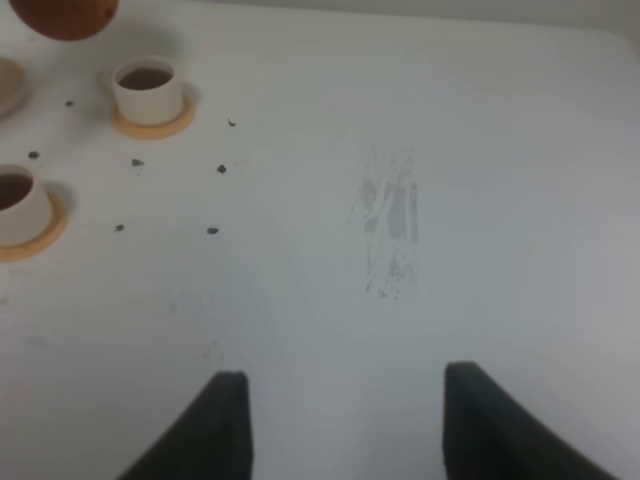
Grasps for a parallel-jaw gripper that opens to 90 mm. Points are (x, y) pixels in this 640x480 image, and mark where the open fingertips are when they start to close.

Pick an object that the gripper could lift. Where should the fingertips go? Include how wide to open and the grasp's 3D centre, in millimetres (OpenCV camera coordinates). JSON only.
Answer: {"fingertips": [[104, 107], [195, 93]], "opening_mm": 79, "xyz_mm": [-146, -126, 530]}

